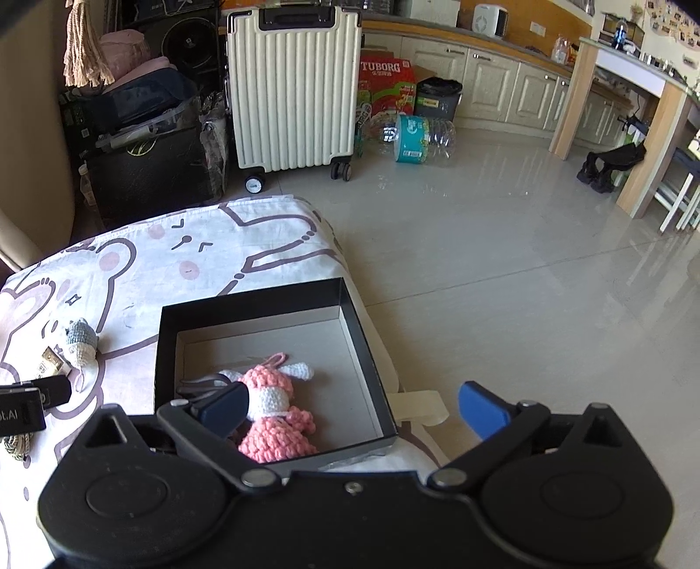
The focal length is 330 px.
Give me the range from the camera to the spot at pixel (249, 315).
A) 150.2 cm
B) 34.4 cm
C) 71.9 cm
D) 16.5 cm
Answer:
B
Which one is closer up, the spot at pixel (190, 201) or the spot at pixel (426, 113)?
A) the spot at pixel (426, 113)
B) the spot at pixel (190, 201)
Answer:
B
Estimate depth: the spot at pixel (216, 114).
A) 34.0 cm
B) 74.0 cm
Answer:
B
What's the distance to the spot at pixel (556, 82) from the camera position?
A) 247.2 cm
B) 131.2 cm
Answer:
B
